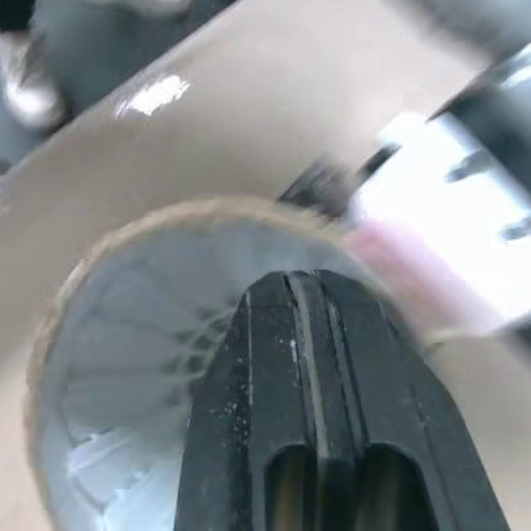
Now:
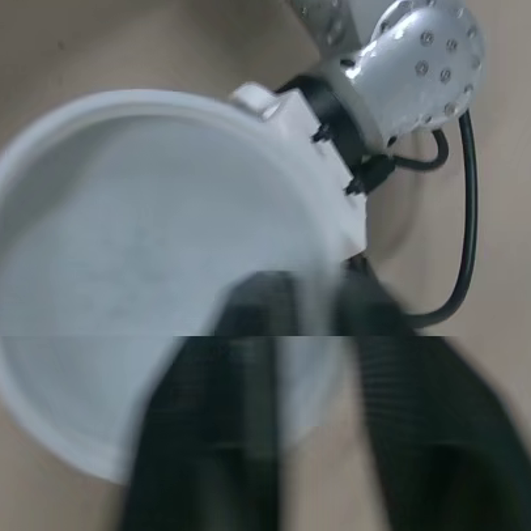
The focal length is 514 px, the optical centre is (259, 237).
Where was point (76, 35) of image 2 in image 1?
out of view
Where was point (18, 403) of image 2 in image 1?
moved
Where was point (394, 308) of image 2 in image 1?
on the gripper
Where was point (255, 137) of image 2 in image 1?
moved
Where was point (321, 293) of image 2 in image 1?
moved
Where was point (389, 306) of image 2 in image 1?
on the gripper
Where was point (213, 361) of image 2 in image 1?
on the gripper
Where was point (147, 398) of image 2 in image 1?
on the gripper
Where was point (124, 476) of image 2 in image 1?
on the gripper
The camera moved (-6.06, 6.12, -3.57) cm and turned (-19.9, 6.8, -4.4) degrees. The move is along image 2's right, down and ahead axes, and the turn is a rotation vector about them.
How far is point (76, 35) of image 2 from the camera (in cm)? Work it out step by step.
Same point in image 1: out of view, so can't triangulate
Depth ~ 24.3 cm
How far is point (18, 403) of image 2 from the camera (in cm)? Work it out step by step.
Same point in image 1: it moved, so can't triangulate
Depth ~ 9.1 cm
